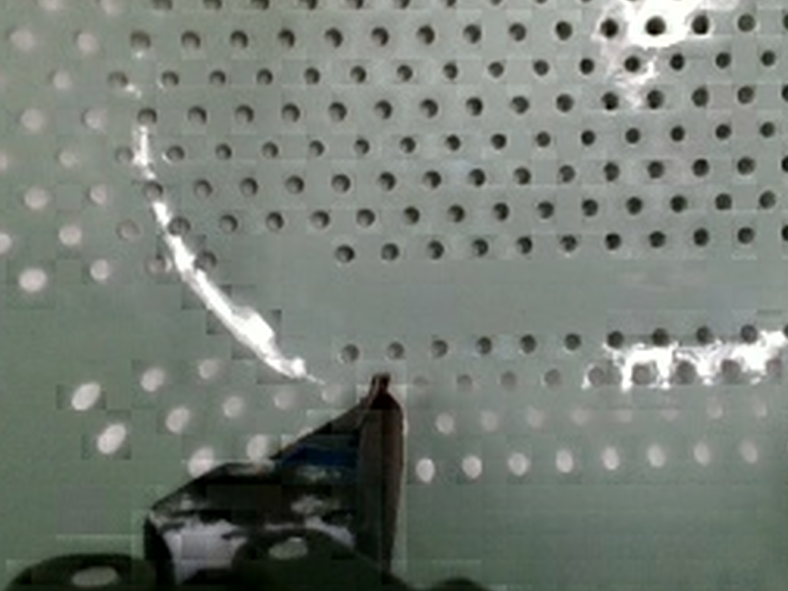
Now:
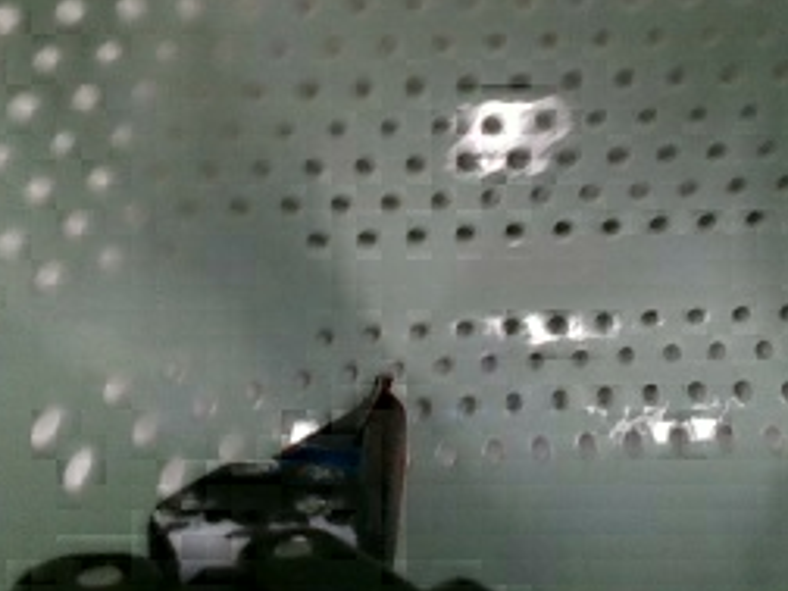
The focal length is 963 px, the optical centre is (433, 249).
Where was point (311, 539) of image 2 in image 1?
on the gripper
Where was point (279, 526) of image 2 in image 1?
on the gripper
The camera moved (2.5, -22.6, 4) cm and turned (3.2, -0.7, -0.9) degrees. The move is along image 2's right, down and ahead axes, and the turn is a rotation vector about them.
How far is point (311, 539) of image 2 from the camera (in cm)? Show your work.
Match in image 1: it moves with the camera, so can't triangulate
Depth by eye ≈ 10.3 cm
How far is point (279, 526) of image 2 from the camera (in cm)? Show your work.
Match in image 1: it moves with the camera, so can't triangulate
Depth by eye ≈ 10.9 cm
